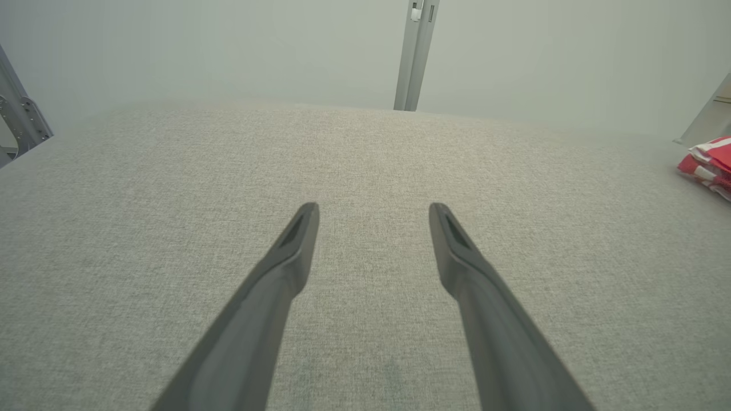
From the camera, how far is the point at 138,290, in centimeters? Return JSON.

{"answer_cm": 16.8}

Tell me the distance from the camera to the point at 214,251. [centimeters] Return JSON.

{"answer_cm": 19.5}

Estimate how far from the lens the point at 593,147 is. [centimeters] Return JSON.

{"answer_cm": 40.6}

